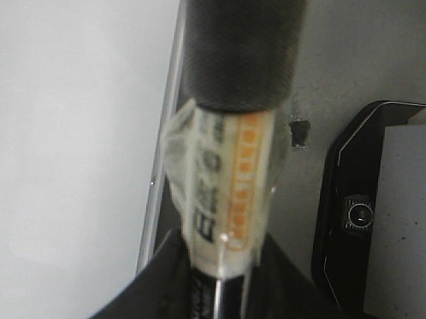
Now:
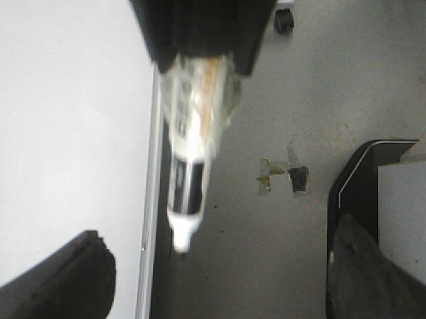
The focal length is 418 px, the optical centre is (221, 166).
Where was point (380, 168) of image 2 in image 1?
[387, 128]
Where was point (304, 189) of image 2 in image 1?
[303, 143]
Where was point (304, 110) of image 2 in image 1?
[315, 62]
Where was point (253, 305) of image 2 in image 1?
hidden
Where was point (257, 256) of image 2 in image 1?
hidden
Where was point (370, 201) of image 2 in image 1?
[372, 161]
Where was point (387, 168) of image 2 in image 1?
[396, 129]
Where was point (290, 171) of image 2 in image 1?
[291, 124]
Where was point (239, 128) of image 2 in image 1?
hidden
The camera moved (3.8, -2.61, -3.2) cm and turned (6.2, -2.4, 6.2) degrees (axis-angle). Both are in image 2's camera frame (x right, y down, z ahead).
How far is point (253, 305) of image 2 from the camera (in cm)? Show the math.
Same point in image 1: hidden, so can't triangulate
Estimated depth: about 105.1 cm
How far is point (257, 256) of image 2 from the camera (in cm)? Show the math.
Same point in image 1: hidden, so can't triangulate
Estimated depth: about 107.0 cm
